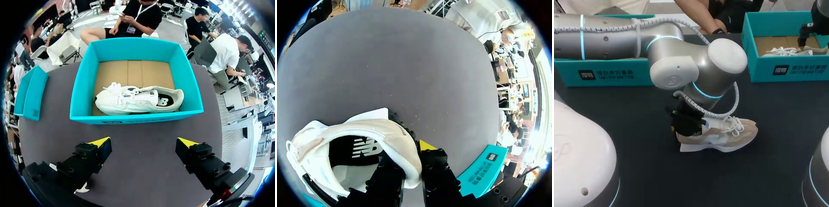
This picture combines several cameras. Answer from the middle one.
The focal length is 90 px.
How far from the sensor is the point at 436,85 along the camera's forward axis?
0.664ft

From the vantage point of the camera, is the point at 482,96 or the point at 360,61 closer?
the point at 360,61

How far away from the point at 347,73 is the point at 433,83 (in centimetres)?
18.1

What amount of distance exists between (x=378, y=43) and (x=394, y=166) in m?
0.211

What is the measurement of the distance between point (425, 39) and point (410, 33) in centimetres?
4.4

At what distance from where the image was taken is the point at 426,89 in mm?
192

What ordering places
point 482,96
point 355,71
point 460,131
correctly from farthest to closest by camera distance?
point 482,96
point 460,131
point 355,71

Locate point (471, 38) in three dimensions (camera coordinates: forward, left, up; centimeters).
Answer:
(32.0, -31.8, 36.8)

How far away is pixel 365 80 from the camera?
14.4 cm

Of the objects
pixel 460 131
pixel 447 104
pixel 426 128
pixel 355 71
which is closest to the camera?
pixel 355 71

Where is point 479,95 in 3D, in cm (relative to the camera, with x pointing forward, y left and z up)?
(29.3, -26.7, 4.2)

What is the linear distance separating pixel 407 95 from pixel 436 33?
225 mm

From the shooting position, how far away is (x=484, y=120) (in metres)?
0.310

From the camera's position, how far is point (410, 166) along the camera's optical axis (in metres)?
0.065

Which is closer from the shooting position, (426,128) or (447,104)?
(426,128)

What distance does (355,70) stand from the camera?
135 millimetres

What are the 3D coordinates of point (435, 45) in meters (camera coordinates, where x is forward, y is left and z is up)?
(0.208, -0.059, 0.164)

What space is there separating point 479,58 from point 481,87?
6.73 inches

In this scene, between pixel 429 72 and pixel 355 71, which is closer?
pixel 355 71

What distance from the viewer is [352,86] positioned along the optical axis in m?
0.134

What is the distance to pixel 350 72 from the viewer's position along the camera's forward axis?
131 mm

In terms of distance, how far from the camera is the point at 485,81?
328mm

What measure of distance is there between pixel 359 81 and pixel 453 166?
0.344 m
